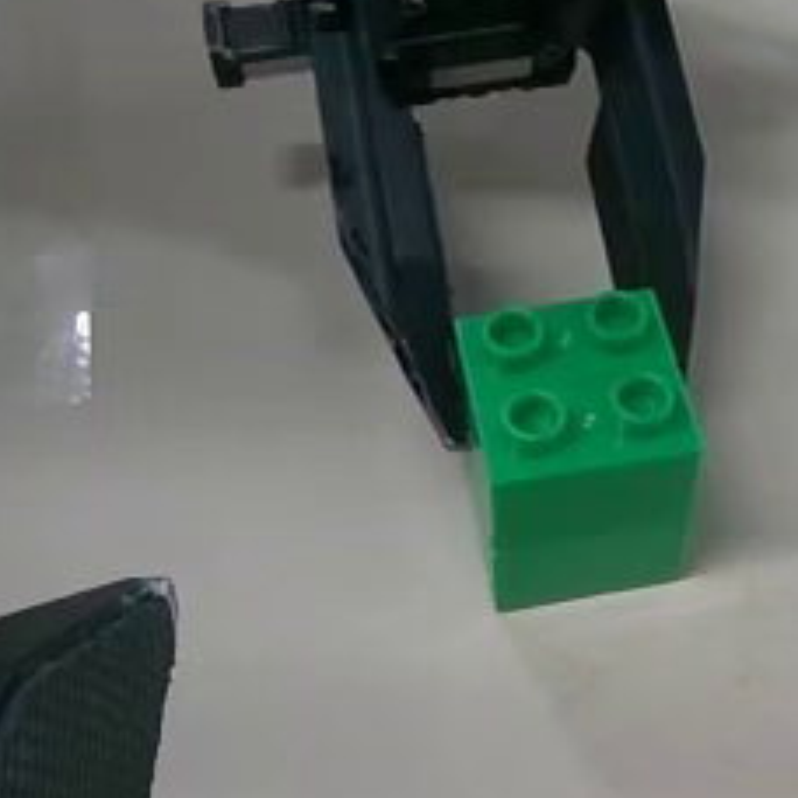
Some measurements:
What length does the green cube at 582,411 have in centimetres?
4.3 cm.
Would you mind estimating how wide the green cube at 582,411 is in centimetres?
3.0 cm.
Where along the depth axis is the green cube at 582,411, counting from the camera in centimetres?
18.8 cm.
